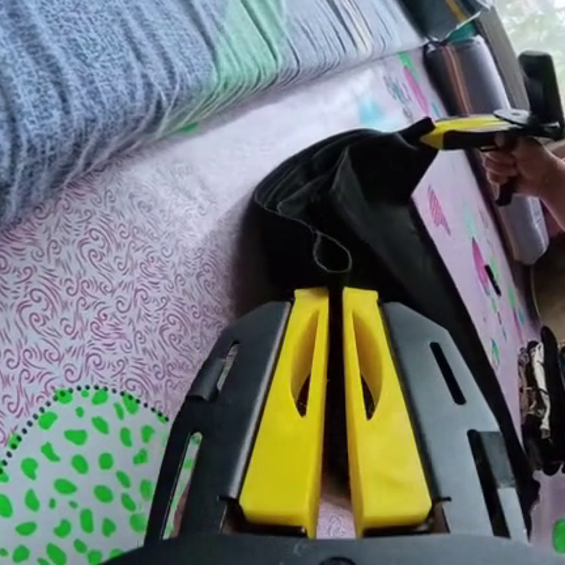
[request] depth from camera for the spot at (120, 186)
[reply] 203 mm
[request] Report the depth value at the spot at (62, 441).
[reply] 144 mm
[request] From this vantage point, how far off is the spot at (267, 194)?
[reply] 301 mm
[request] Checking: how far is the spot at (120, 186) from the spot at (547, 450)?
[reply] 1237 mm
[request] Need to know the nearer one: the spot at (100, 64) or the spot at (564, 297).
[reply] the spot at (100, 64)
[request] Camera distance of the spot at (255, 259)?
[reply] 276 mm
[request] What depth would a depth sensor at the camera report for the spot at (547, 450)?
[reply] 855 mm
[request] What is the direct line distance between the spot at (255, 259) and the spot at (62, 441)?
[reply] 178 mm
